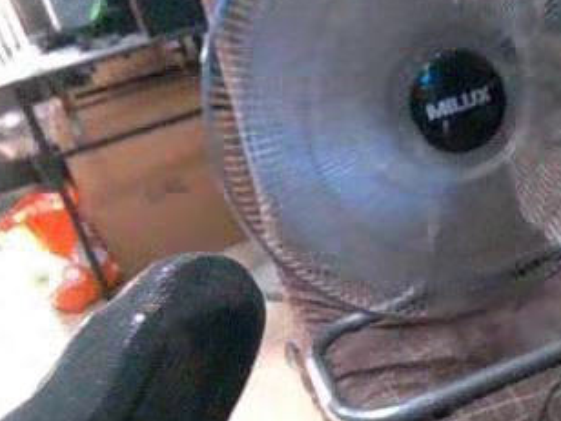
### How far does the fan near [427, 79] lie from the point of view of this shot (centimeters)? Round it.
Roughly 68 centimeters

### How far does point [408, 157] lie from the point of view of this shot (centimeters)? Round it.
Roughly 69 centimeters

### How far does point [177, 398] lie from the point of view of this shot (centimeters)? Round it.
Roughly 8 centimeters

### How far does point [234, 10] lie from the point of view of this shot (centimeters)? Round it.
Roughly 69 centimeters

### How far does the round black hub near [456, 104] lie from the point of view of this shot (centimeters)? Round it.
Roughly 68 centimeters

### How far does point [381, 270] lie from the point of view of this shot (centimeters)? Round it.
Roughly 74 centimeters

